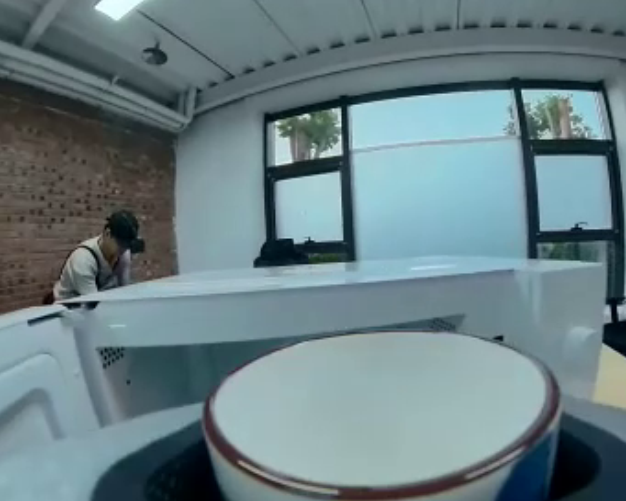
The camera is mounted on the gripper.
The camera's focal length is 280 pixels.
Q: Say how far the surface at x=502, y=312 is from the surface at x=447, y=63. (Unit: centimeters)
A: 262.8
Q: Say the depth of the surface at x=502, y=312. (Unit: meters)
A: 0.182
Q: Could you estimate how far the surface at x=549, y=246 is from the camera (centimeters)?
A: 183.7
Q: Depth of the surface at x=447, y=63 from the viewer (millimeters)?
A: 1964
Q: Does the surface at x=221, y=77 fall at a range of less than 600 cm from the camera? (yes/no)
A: Yes.
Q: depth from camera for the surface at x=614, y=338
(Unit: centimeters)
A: 90.7
